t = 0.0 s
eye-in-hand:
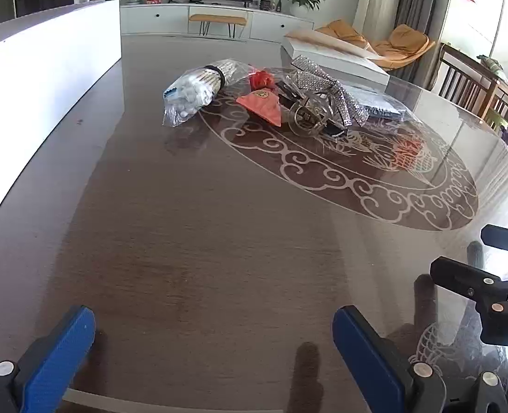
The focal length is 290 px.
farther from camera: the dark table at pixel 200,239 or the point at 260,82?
Comparing the point at 260,82 and the dark table at pixel 200,239, the more distant object is the point at 260,82.

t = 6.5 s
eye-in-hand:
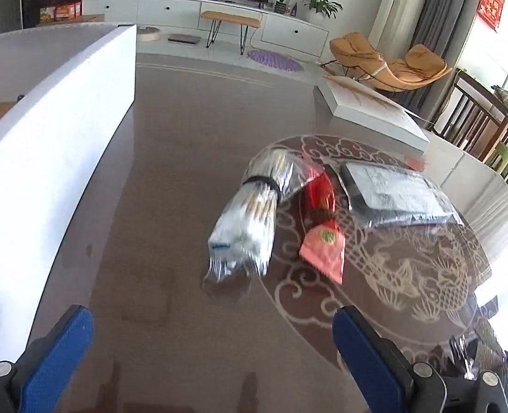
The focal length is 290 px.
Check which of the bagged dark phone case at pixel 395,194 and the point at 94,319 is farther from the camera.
Depth comparison of the bagged dark phone case at pixel 395,194 and the point at 94,319: the farther is the bagged dark phone case at pixel 395,194.

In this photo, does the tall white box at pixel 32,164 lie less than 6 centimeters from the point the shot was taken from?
no

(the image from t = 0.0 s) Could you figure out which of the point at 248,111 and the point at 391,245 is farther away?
Of the point at 248,111 and the point at 391,245, the camera is farther from the point at 248,111.

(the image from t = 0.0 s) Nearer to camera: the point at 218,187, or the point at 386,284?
When the point at 218,187 and the point at 386,284 are compared by distance to the camera, the closer is the point at 386,284.

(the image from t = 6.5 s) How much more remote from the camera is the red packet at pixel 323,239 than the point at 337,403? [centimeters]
The depth gap between the point at 337,403 and the farther red packet at pixel 323,239 is 5.5 centimeters.

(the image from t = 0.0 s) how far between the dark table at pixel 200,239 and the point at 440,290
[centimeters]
A string stretched from the dark table at pixel 200,239 to the point at 440,290 would measure 16.4 centimeters.

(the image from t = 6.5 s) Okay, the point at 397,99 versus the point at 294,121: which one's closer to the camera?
Comparing the point at 397,99 with the point at 294,121, the nearer to the camera is the point at 294,121.

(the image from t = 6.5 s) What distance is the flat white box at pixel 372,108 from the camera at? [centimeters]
Seen from the camera, the flat white box at pixel 372,108 lies at a depth of 45.3 centimeters.

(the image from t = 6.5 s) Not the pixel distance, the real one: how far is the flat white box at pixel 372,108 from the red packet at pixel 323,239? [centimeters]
Measured in 3D, the distance from the flat white box at pixel 372,108 to the red packet at pixel 323,239 is 35.7 centimeters.

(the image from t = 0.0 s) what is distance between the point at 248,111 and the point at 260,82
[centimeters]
Measured in 3D, the distance from the point at 248,111 to the point at 260,82 is 3.9 centimeters.

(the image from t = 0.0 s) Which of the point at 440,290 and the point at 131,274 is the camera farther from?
Of the point at 440,290 and the point at 131,274, the more remote from the camera is the point at 440,290.

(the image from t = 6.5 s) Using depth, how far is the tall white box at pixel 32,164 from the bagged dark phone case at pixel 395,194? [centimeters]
Measured point to point, the tall white box at pixel 32,164 and the bagged dark phone case at pixel 395,194 are 33.3 centimeters apart.

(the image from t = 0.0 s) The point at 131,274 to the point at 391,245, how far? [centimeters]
As the crow flies, the point at 131,274 to the point at 391,245 is 16.4 centimeters.

